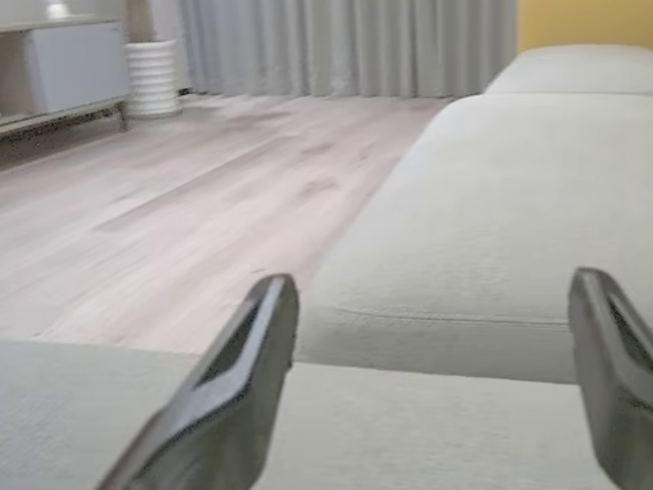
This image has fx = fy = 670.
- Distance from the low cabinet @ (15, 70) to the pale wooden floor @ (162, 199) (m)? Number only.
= 1.00
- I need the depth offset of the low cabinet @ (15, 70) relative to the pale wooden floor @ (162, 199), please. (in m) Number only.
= 0.54
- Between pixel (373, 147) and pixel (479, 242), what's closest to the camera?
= pixel (479, 242)
